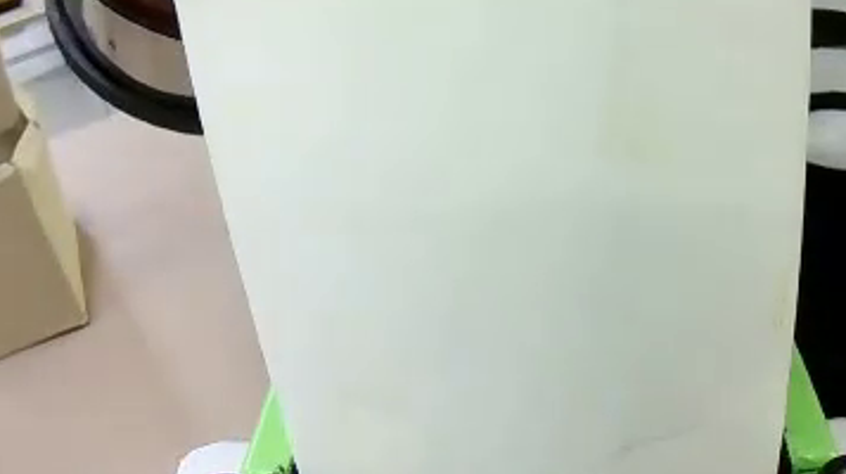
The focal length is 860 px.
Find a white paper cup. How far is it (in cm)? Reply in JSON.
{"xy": [496, 24], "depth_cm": 6.8}
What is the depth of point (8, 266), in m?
0.371
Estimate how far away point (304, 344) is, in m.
0.086
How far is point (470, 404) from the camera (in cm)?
8.1
